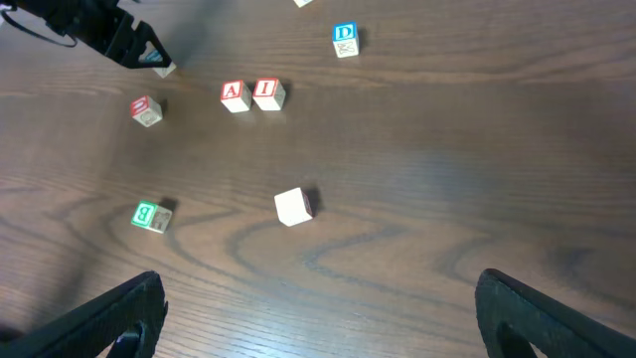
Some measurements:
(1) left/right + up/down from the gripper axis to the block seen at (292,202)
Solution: left: 2.6 cm, then down: 9.8 cm
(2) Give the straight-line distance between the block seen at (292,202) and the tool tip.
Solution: 25.4 cm
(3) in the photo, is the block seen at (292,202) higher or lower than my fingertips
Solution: higher
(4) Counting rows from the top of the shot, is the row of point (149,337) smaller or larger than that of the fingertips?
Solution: larger
